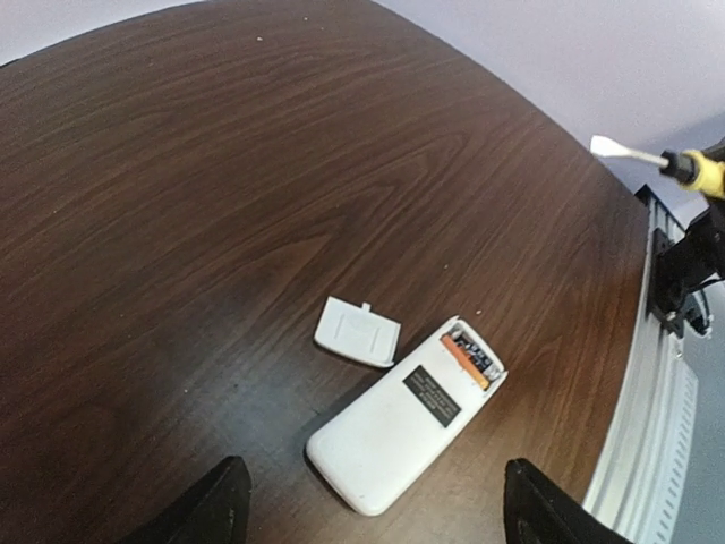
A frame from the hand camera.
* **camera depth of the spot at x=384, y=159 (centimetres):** 33.0
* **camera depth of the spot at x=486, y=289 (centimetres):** 28.9
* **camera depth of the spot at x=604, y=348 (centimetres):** 30.2
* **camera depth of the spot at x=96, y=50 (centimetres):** 30.0
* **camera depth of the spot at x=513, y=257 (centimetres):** 31.9
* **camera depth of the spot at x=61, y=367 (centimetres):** 16.1
